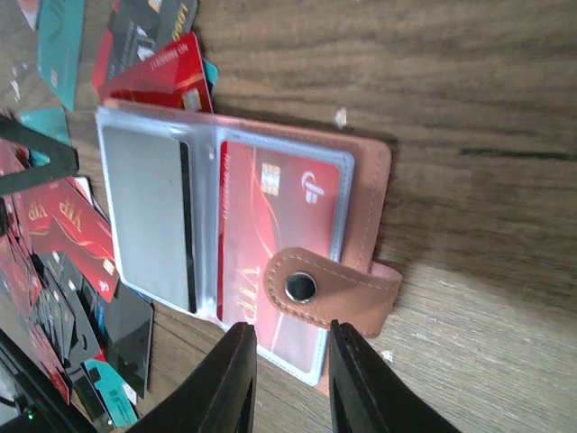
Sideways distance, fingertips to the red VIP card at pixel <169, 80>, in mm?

57 millimetres left, approximately.

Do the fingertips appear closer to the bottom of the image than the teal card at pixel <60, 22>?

Yes.

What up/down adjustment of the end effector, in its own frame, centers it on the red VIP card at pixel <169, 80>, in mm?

The gripper should go 60 millimetres up.

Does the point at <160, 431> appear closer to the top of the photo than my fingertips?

No.

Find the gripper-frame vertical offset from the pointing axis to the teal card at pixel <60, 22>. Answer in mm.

Shift 89 millimetres up.

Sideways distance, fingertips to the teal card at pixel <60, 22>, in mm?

144 millimetres left, approximately.

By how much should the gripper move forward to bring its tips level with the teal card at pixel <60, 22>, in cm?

Around 17.3 centimetres forward.

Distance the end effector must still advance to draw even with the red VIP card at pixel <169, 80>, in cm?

10.0 centimetres along the approach axis.

